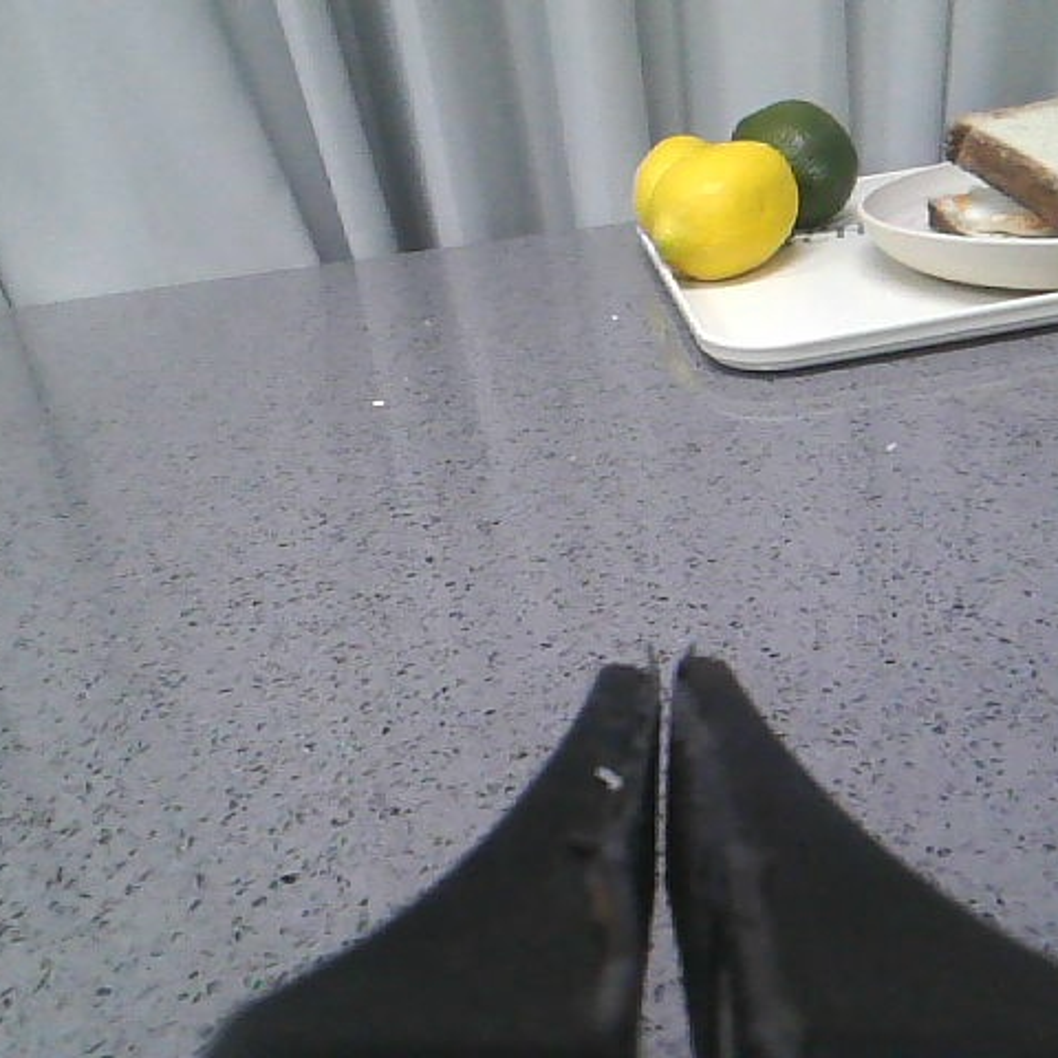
(1) Give me the range from the camera to the lemon at pixel (721,210). Reply in plain English.
Solution: The z-distance from the camera to the lemon at pixel (721,210) is 0.503 m.
(2) Does a 0.2 m opening suffice to grasp the lemon at pixel (721,210) across its width? (yes/no)
Solution: yes
(3) Could you check which is nearer to the camera, the round white plate at pixel (1010,263) or the lime at pixel (794,126)? Reply in plain English.
Solution: In the comparison between the round white plate at pixel (1010,263) and the lime at pixel (794,126), the closer to the camera is the round white plate.
